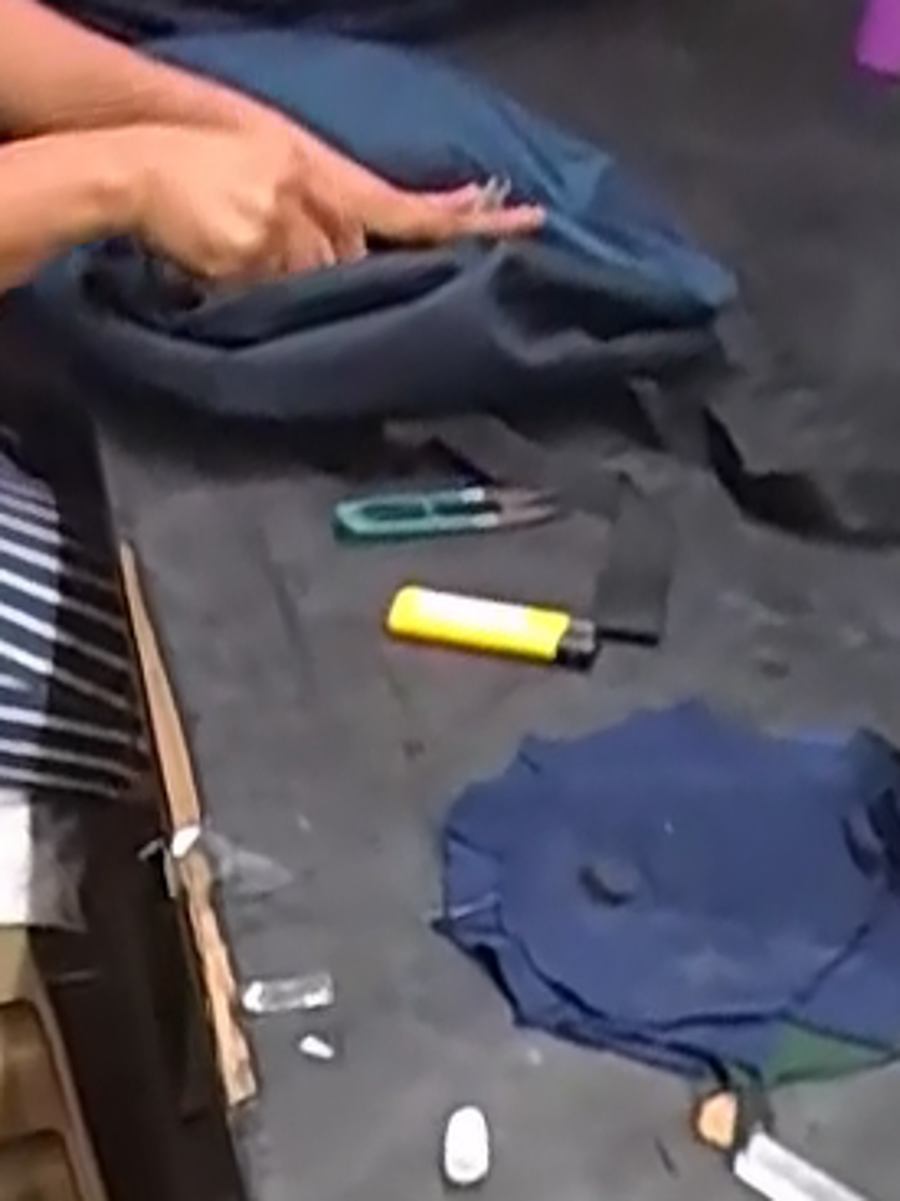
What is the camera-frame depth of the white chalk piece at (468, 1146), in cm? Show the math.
Opposite edges: (466, 1104), (466, 1188)
True span across the view ≈ 2.3 cm
Span in the image = 1188 - 1104 = 84 px
Focal length ≈ 1900 px
Distance from the camera = focal length × true span / span in the image = 1900 × 2.3 / 84 = 52.0 cm
